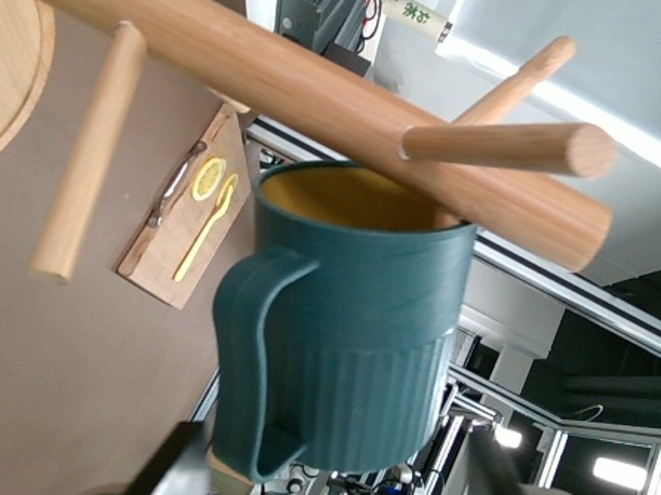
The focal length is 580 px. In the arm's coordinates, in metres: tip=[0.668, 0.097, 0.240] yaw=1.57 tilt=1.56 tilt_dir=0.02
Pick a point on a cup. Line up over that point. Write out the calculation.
Cup: at (335, 320)
Where the gripper would land: (252, 401)
Error right in the picture ≈ 0.030 m
Error up in the picture ≈ -0.010 m, after correcting for the viewing angle (in raw pixels, the point is above the landing spot)
Picture right, in the arm's axes = (cos(yaw), sin(yaw)) = (cos(1.57), sin(1.57)) = (0.001, 1.000)
Picture up, in the arm's axes = (-sin(yaw), cos(yaw)) = (-1.000, 0.001)
Move = error right * picture right + error up * picture up = 0.030 * (0.001, 1.000) + (-0.010) * (-1.000, 0.001) = (0.010, 0.030) m
New position = tip + move = (0.668, 0.097) + (0.010, 0.030) = (0.678, 0.127) m
Distance to move = sqrt(0.010^2 + 0.030^2) = 0.032 m
Lined up before moving (within 0.02 m)? 0.032 >= 0.02, so no
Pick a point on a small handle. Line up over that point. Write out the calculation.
Small handle: at (257, 449)
Where the gripper would land: (252, 401)
Error right in the picture ≈ -0.015 m
Error up in the picture ≈ -0.005 m
Picture right, in the arm's axes = (cos(yaw), sin(yaw)) = (cos(1.57), sin(1.57)) = (0.001, 1.000)
Picture up, in the arm's axes = (-sin(yaw), cos(yaw)) = (-1.000, 0.001)
Move = error right * picture right + error up * picture up = -0.015 * (0.001, 1.000) + (-0.005) * (-1.000, 0.001) = (0.005, -0.015) m
New position = tip + move = (0.668, 0.097) + (0.005, -0.015) = (0.673, 0.082) m
Distance to move = sqrt(0.005^2 + (-0.015)^2) = 0.016 m
Lined up before moving (within 0.02 m)? 0.016 < 0.02, so yes
